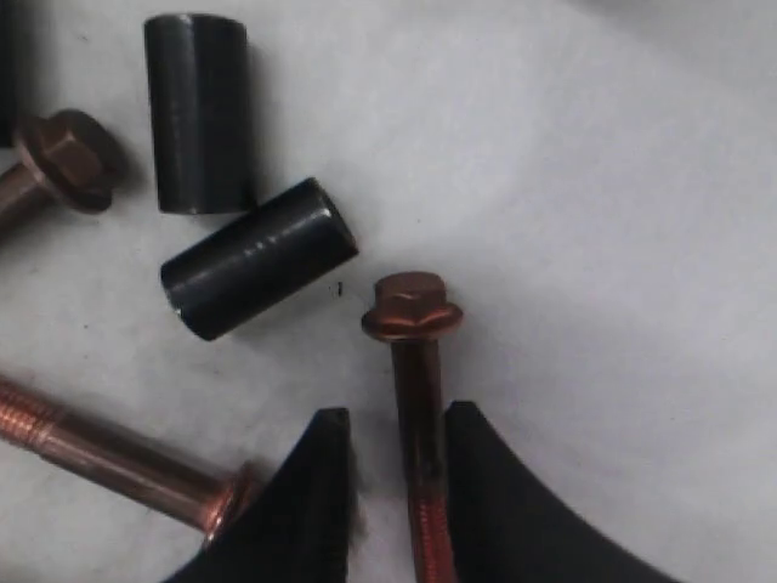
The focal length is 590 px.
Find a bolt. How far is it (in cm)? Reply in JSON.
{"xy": [414, 318], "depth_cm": 11.0}
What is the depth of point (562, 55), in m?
0.12
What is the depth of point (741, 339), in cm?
14.2
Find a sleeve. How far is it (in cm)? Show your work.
Position in the image: (254, 273)
Opposite edges: (233, 221), (280, 300)
Apparent span = sqrt((280 - 233)^2 + (300 - 221)^2) = 92 px
Actual span ≈ 1.7 cm
Depth = focal length * actual span / apparent span = 590 * 1.7 / 92 = 10.9 cm
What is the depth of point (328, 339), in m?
0.13
